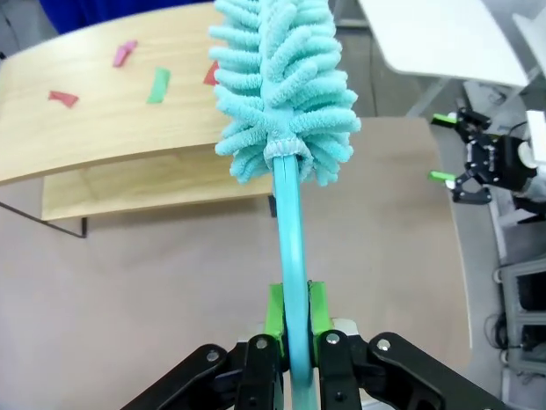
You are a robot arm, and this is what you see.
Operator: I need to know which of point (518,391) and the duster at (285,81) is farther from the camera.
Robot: Point (518,391) is the farther one.
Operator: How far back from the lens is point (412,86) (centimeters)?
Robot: 179.7 centimeters from the camera.
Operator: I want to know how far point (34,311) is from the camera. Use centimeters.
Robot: I'd estimate 53.1 centimeters.
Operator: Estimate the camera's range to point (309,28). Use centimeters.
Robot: The depth is 12.4 centimeters.
